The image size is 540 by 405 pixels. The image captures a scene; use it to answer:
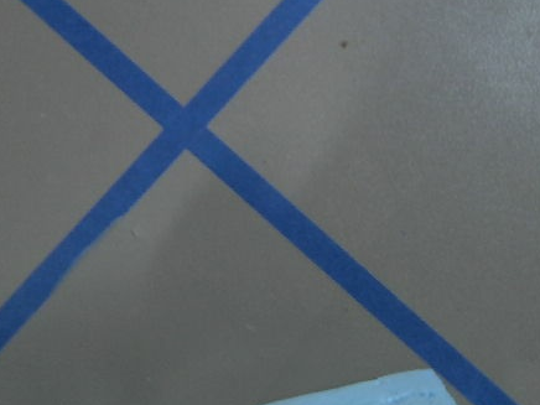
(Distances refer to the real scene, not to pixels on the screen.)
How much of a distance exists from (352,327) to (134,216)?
8.3 centimetres

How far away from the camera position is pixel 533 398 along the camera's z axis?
0.191 metres

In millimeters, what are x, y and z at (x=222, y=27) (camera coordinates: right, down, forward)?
(-16, -59, 193)

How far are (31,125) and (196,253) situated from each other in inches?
2.80

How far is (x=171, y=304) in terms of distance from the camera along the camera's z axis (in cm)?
19.6

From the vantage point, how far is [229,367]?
0.196 m

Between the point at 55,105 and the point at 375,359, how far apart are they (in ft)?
0.455

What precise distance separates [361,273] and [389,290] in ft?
0.037

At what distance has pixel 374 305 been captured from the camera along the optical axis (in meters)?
0.193

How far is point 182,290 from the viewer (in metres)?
0.196

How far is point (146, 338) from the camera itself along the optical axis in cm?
19.7

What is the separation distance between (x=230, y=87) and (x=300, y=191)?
42mm

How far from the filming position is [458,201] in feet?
0.625

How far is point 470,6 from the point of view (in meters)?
0.188

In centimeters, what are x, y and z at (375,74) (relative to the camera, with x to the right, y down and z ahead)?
(3.6, -4.3, 19.1)

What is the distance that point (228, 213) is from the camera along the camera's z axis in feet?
0.637

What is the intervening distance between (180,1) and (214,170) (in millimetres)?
58

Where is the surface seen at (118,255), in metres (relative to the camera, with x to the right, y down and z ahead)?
(-0.052, 0.018, 0.197)
